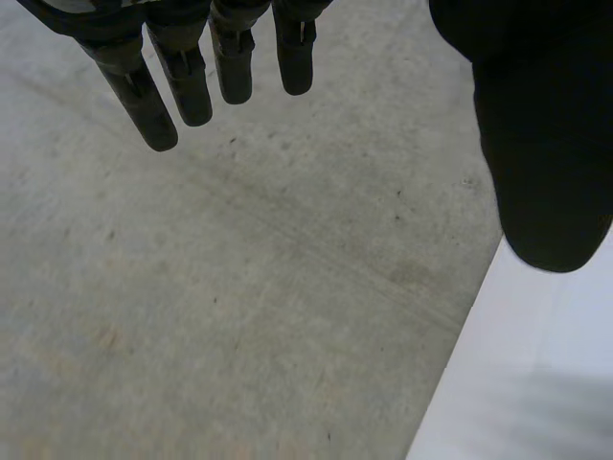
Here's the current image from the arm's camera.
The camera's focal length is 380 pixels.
For this image, determine the depth of the surface at (82, 151).
Options: 269 millimeters | 544 millimeters | 66 millimeters | 133 millimeters
Answer: 544 millimeters
Give me the depth of the surface at (15, 120).
Options: 356 millimeters | 547 millimeters
Answer: 547 millimeters
how far away is the surface at (355, 66) from the camera in this shot
Options: 1076 millimeters | 1878 millimeters | 3276 millimeters | 617 millimeters
Answer: 617 millimeters
Would you say the surface at (128, 238) sits under 300 millimeters away from the camera?
Options: Yes | No
Answer: No
the depth at the surface at (315, 245)?
Options: 377 millimeters | 539 millimeters
Answer: 539 millimeters
